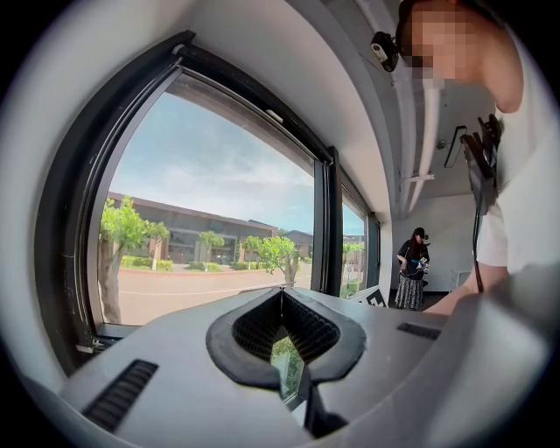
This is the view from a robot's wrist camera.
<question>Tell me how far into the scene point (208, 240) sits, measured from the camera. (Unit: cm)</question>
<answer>34.5 cm from the camera.</answer>
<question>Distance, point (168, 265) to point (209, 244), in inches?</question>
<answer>About 4.8 in apart.</answer>
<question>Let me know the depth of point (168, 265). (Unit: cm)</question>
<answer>It's roughly 26.3 cm from the lens.</answer>
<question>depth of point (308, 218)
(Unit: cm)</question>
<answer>Maybe 67.9 cm.</answer>
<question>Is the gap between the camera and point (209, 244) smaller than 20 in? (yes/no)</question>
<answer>Yes</answer>
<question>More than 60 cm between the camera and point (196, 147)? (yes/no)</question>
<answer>No</answer>
